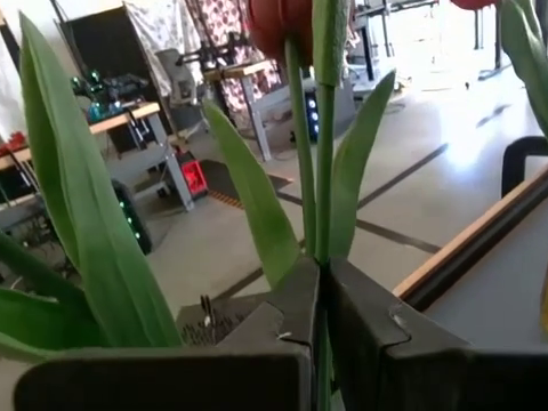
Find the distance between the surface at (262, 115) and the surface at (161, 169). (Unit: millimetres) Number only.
1157
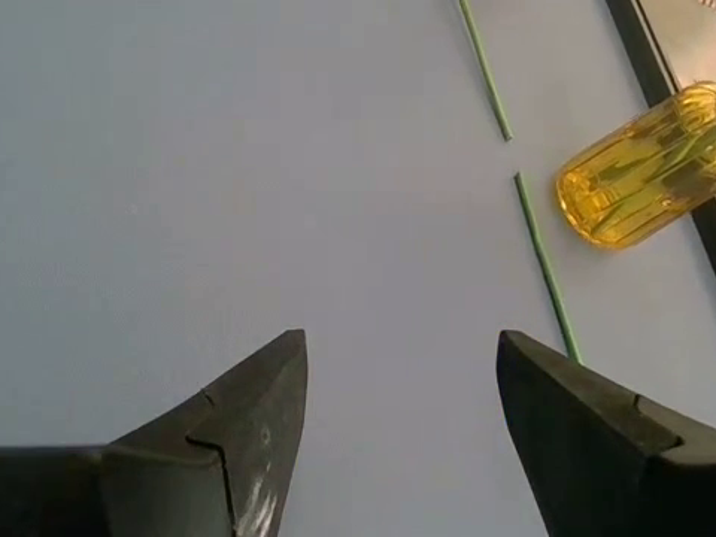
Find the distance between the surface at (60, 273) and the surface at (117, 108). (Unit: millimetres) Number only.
79
